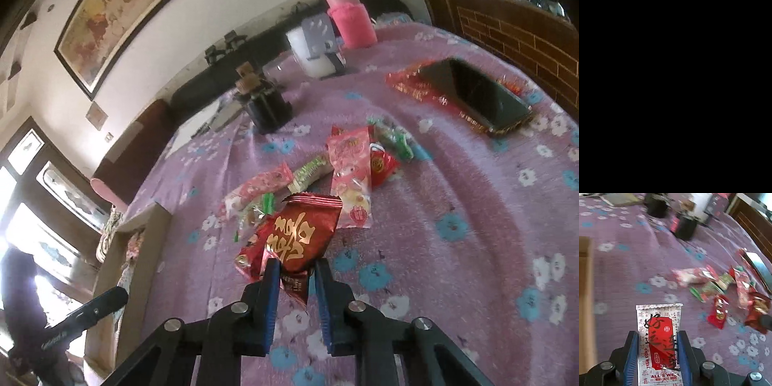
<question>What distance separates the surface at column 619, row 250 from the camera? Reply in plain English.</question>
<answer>Roughly 26.2 centimeters from the viewpoint.</answer>
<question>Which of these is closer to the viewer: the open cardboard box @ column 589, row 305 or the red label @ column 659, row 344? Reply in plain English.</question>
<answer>The closer one is the red label.</answer>
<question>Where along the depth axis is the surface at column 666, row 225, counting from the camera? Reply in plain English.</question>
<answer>Maybe 38.4 centimeters.</answer>
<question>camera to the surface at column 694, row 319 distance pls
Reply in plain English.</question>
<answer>The depth is 23.8 centimeters.</answer>
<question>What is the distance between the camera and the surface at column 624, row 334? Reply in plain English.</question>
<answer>Depth: 17.9 centimeters.</answer>
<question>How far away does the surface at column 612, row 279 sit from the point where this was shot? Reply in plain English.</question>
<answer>Estimated at 21.9 centimeters.</answer>
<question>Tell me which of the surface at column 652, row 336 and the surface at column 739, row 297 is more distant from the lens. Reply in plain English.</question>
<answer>The surface at column 739, row 297 sits farther back.</answer>
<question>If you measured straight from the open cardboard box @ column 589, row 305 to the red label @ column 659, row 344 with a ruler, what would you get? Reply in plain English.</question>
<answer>8.6 centimeters</answer>
